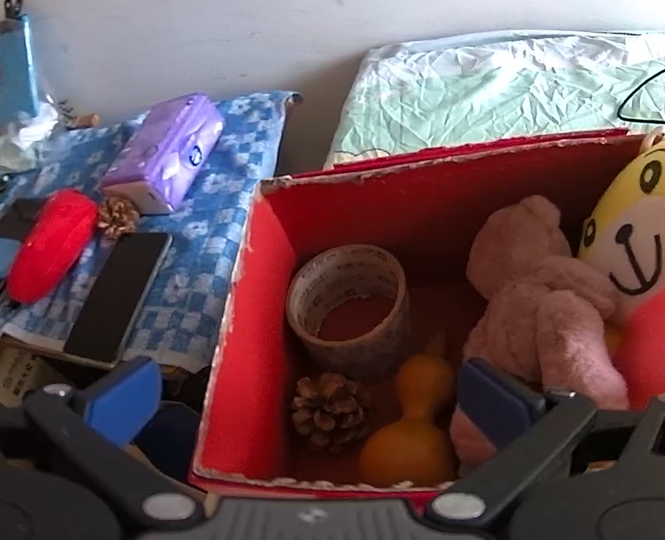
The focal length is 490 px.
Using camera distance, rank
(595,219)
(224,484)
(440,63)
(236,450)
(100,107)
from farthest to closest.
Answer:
(100,107)
(440,63)
(595,219)
(236,450)
(224,484)

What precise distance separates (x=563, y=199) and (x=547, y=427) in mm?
240

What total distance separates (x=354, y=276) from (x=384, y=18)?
417 mm

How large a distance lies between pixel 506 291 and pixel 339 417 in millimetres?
125

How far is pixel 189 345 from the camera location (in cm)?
42.4

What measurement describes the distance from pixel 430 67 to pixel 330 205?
1.139ft

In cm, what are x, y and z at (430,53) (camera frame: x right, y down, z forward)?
(12.6, -27.3, 57.5)

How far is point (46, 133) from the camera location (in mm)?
748

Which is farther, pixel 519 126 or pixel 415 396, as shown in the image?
pixel 519 126

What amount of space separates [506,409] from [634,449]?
41 mm

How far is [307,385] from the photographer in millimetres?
302

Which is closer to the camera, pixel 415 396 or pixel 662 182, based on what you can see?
pixel 662 182

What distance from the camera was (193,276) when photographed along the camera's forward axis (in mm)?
473

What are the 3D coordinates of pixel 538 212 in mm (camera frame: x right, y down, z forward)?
(120, -32, 268)

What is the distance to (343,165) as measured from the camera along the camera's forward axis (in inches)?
11.62

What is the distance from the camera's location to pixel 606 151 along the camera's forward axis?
0.255 m

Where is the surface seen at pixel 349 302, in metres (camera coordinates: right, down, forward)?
(0.013, 0.025, 0.382)

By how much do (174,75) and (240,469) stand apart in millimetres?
694

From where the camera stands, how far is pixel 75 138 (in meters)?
0.769

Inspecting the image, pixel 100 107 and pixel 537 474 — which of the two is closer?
pixel 537 474

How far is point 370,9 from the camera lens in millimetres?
591

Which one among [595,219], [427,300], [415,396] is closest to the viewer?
[595,219]

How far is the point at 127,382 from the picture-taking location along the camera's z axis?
0.112 m
